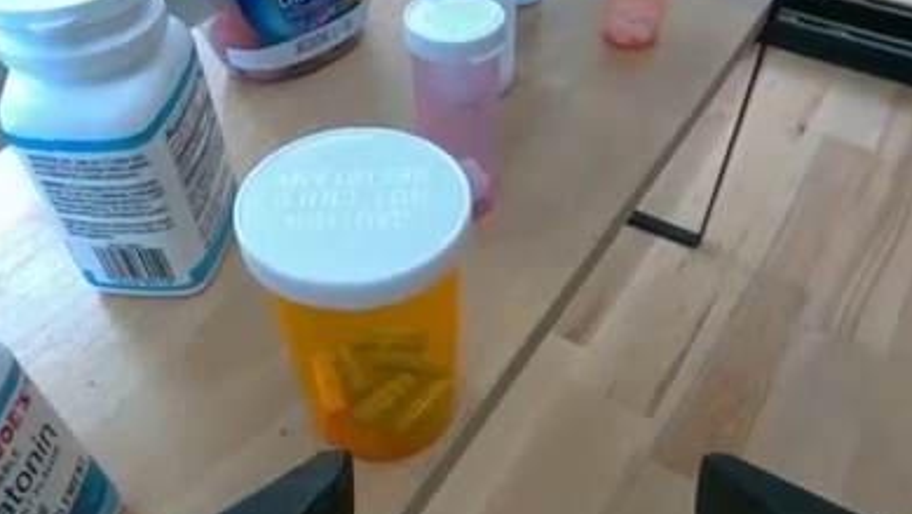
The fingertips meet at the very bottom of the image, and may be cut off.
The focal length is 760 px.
What left-right shift would put the TCP in line with the orange jar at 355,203?
left 1.3 in

Relative to the TCP, is the pink bottle at 453,19 off to the right?
nope

What is the depth gap between the gripper fingertips and the orange jar, along the approach direction only?
1.9 in

The gripper tips — how far from the white bottle at 104,106?
5.4 in

How far is the pink bottle at 453,19 displaced vertically from the end effector's aim, in the end effector frame?
up 2.8 in

In the tool frame, what's the up-or-down component of the offset to the orange jar from the tool axis?
up 1.3 in

Tell me whether the jaws would still fall short of the pink bottle at 453,19 once pushed 2 in along their axis.
yep

